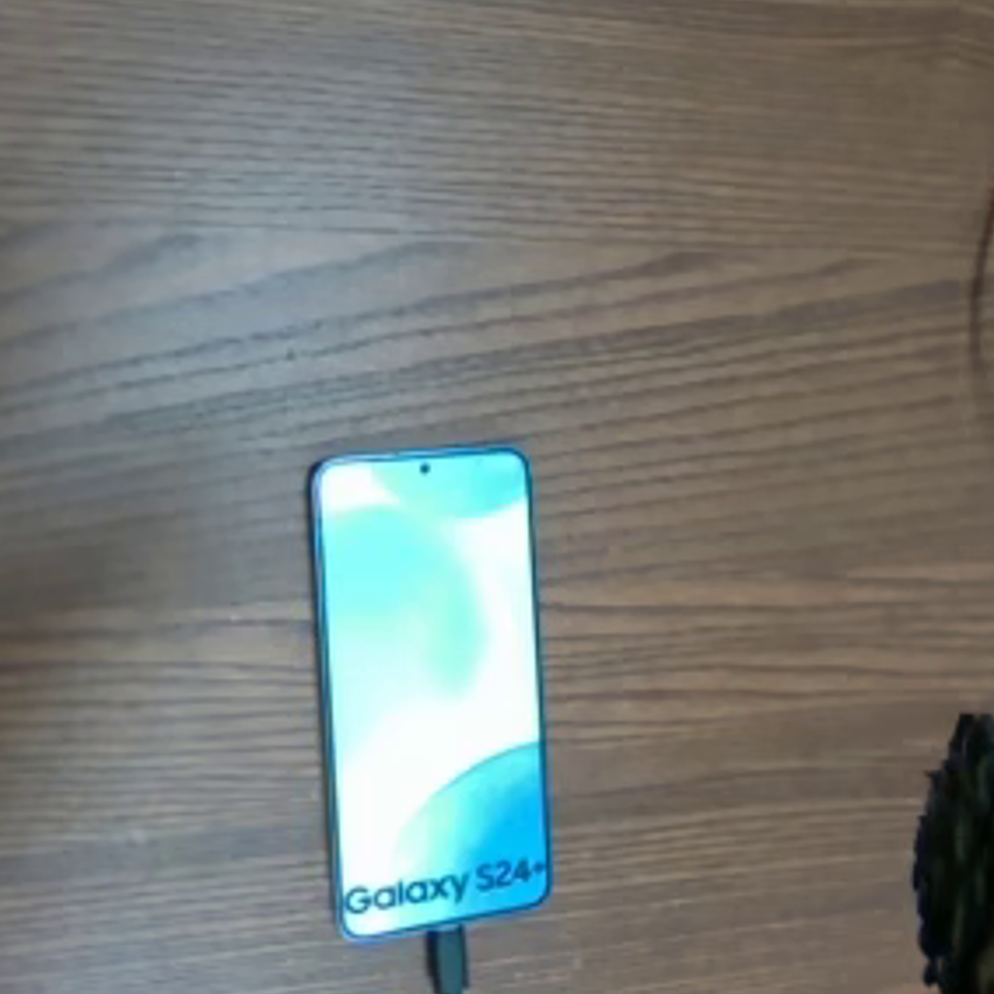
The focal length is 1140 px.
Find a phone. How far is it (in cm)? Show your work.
Pixel: (425, 579)
Endpoints: (418, 451), (445, 923)
Size in pixels = √((445 − 418)² + (923 − 451)²) = 473 px
Real size ≈ 15.7 cm
Depth = focal length × real size ÷ size in pixels = 1140 × 15.7 ÷ 473 = 37.8 cm
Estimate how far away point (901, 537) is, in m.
0.44
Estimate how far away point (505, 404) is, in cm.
39.4
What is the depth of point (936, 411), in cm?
44.8
